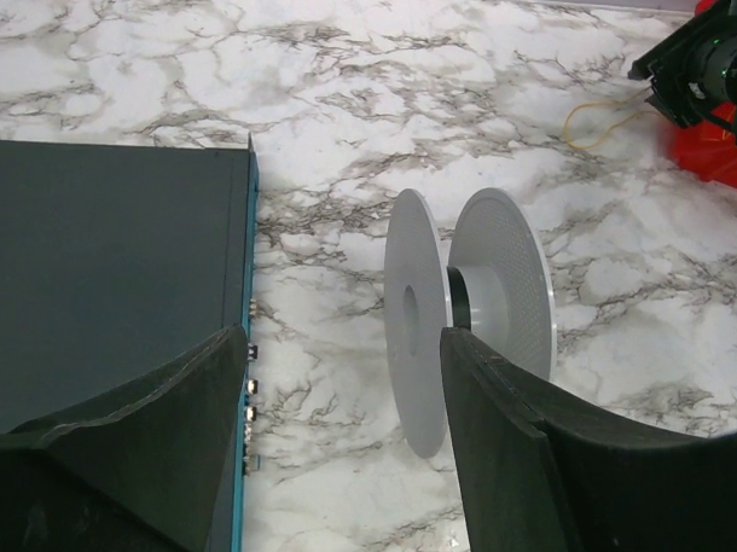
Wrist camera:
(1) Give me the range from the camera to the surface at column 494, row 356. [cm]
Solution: Roughly 11.8 centimetres
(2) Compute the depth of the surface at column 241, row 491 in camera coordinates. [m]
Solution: Roughly 0.374 metres
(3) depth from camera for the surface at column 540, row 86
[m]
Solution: Roughly 0.574 metres
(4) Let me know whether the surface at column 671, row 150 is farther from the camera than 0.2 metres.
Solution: Yes
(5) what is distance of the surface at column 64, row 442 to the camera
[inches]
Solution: Roughly 2.4 inches
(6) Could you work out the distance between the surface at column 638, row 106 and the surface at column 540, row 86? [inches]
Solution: Roughly 5.0 inches
